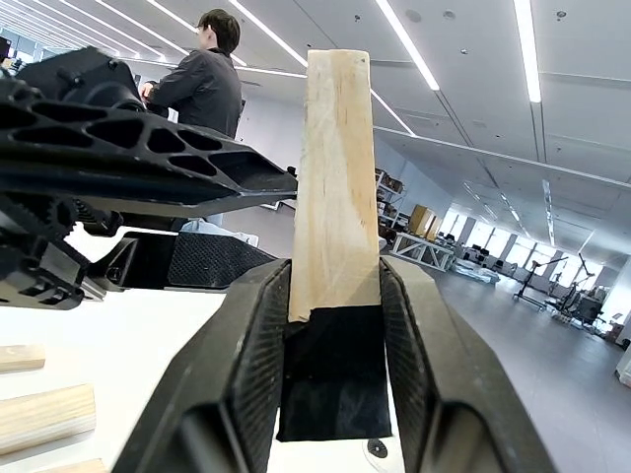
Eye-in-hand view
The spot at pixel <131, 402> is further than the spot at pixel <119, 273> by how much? 16.7 cm
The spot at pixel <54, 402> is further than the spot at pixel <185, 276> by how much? 12.4 cm
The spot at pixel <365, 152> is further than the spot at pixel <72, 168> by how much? 2.5 cm
